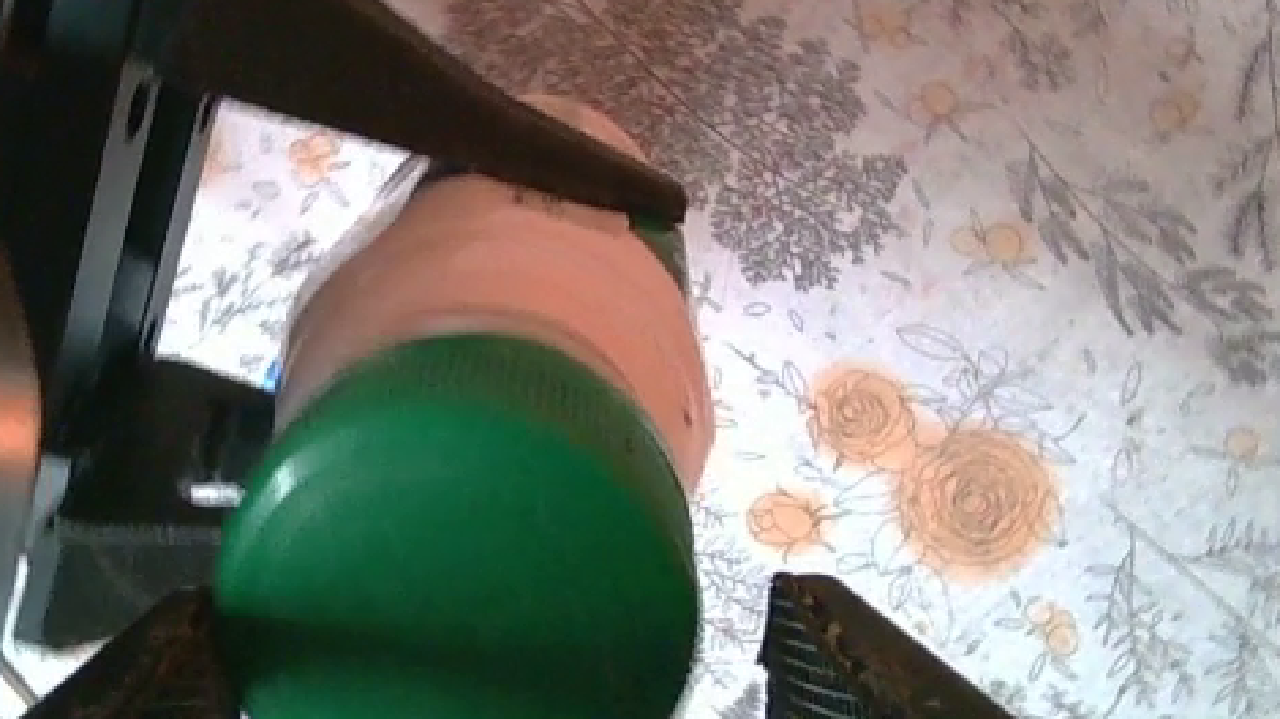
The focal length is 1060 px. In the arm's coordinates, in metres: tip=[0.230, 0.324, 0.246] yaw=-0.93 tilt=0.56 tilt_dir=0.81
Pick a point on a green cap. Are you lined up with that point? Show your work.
Green cap: pixel (456, 611)
Spot straight below the gripper: (508, 634)
Gap right in the image: about -0.003 m
Gap up in the image: about 0.006 m
Image right, in the arm's axes = (cos(yaw), sin(yaw)) = (cos(-0.93), sin(-0.93)) = (0.598, -0.802)
Image up, in the arm's axes = (-sin(yaw), cos(yaw)) = (0.802, 0.598)
Move = gap right * image right + gap up * image up = -0.003 * (0.598, -0.802) + 0.006 * (0.802, 0.598) = (0.003, 0.006) m
Goal = tip + move = (0.230, 0.324) + (0.003, 0.006) = (0.233, 0.330) m
Length of the move = sqrt(0.003^2 + 0.006^2) = 0.007 m
Lined up (within 0.02 m)? 0.007 < 0.02, so yes
